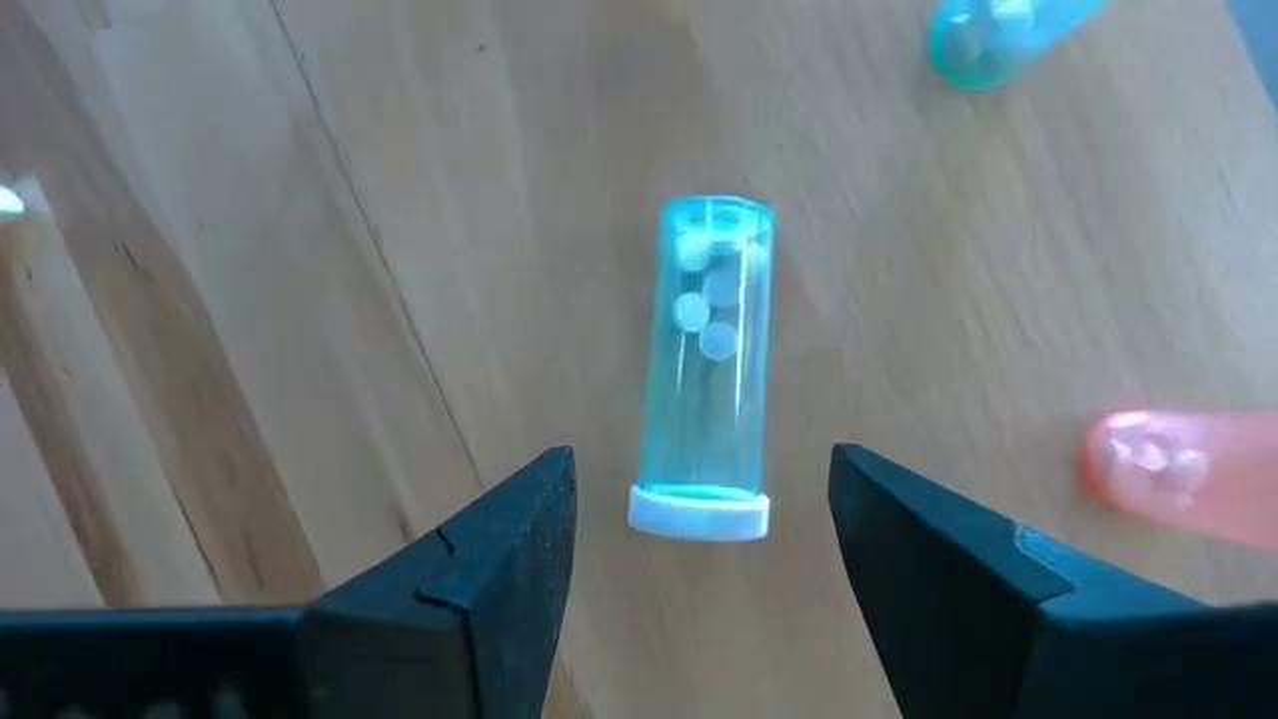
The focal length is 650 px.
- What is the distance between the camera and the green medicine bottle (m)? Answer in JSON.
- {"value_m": 0.134}
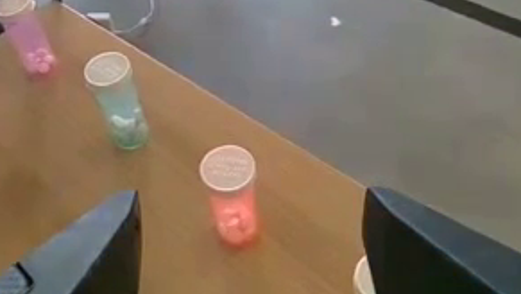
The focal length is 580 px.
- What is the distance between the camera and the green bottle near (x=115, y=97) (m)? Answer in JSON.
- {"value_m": 0.334}
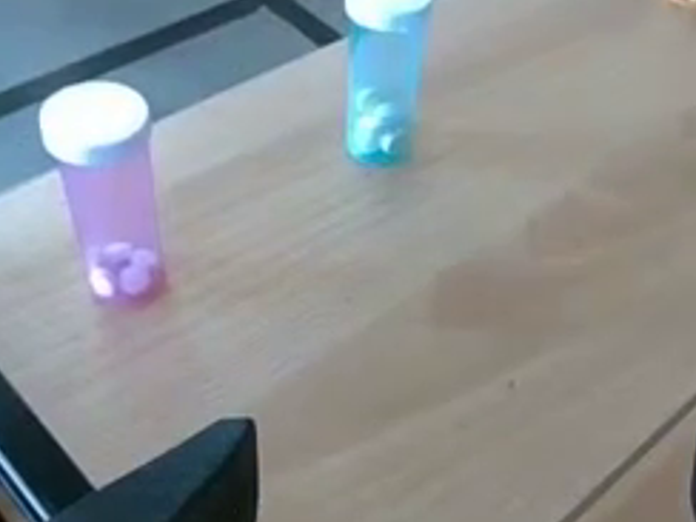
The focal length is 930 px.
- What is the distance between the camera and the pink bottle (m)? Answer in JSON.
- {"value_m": 0.238}
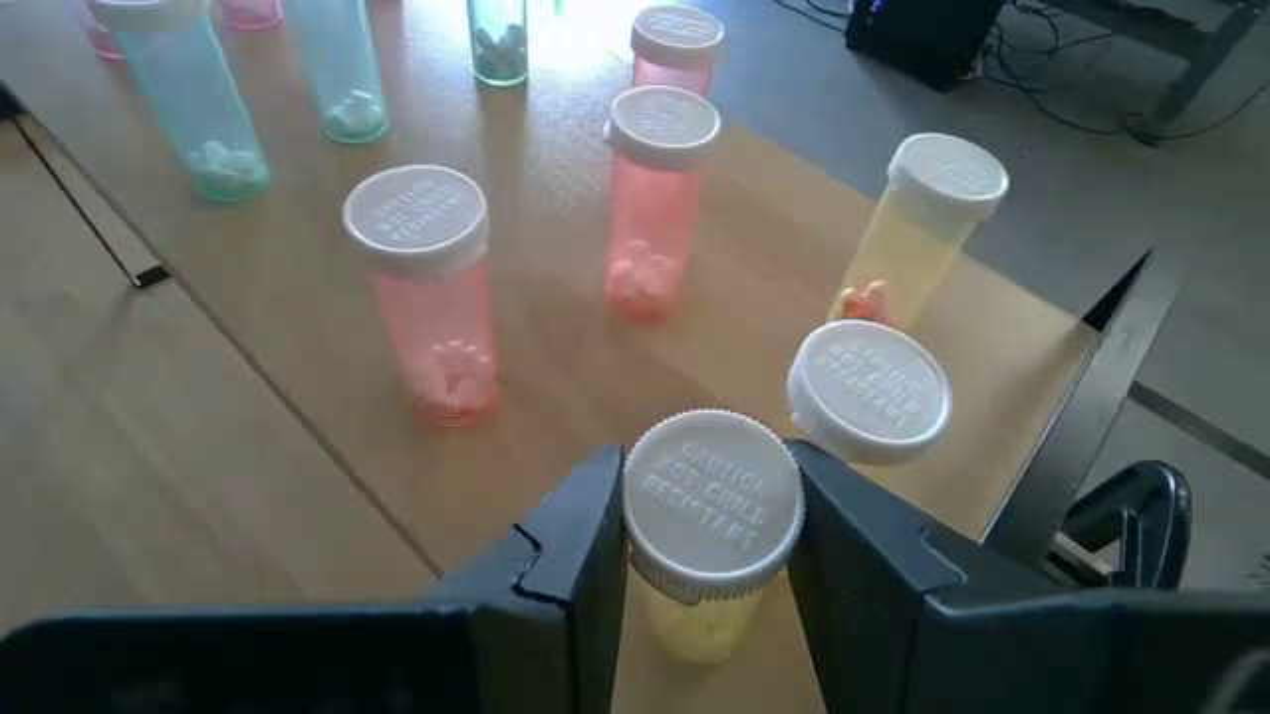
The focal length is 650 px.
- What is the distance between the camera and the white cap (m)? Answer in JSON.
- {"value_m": 0.085}
